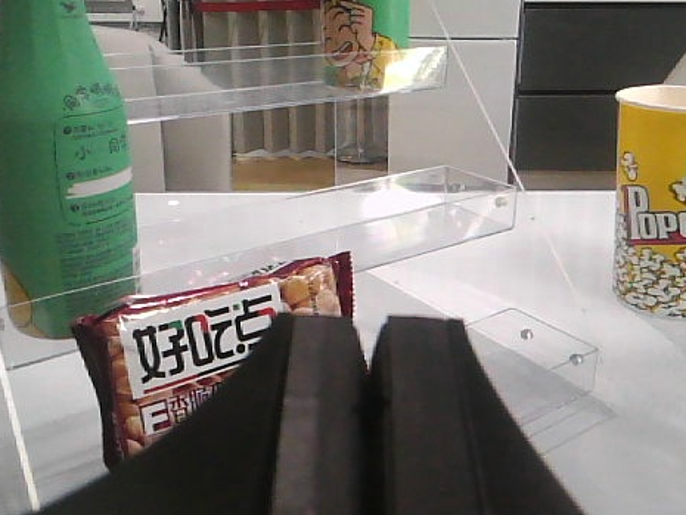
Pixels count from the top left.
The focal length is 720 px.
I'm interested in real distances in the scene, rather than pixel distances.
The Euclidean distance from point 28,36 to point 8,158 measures 5.6 cm.
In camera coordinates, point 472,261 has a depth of 71.6 cm.
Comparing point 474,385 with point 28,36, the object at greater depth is point 28,36.
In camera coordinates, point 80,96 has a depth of 33.2 cm.
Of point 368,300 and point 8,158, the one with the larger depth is point 368,300.
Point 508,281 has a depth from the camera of 67.3 cm.
